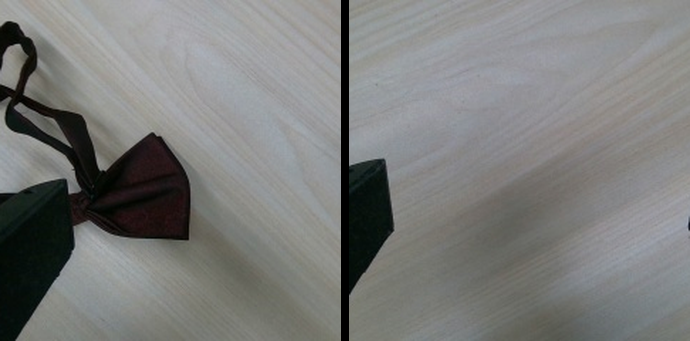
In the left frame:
<question>Point (264,128) is how far from the camera? Tell me briefly.</question>
<answer>Depth: 172 mm.</answer>
<question>Let me know how far beyond point (35,221) point (280,264) sits along the viewing direction. Tell me briefly.</question>
<answer>Close to 91 mm.</answer>
<question>Find the distance between point (249,311) and point (88,67). Tell me briefly.</question>
<answer>They're about 162 mm apart.</answer>
<question>Please report the distance between the lens and point (249,311). Tell me briefly.</question>
<answer>That's 164 mm.</answer>
